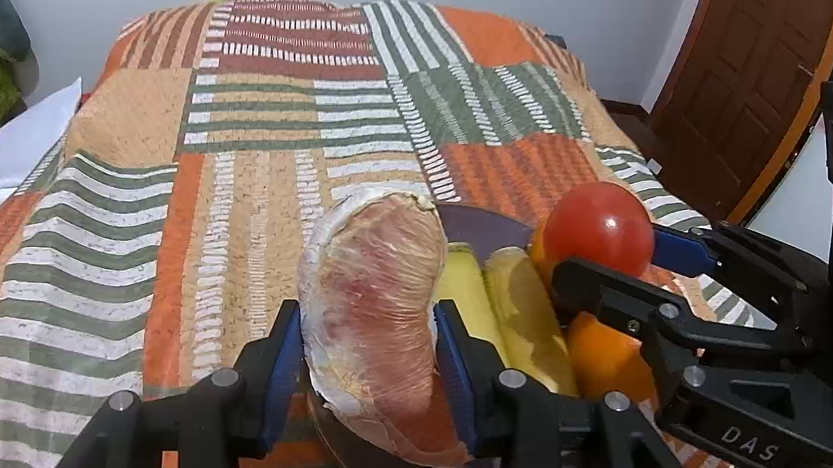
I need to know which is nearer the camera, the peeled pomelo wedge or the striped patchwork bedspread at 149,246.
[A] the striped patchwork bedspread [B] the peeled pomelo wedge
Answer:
[B]
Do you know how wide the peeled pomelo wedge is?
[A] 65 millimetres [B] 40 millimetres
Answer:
[B]
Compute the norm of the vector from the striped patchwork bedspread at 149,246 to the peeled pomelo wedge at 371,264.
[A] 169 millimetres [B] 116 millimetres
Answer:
[A]
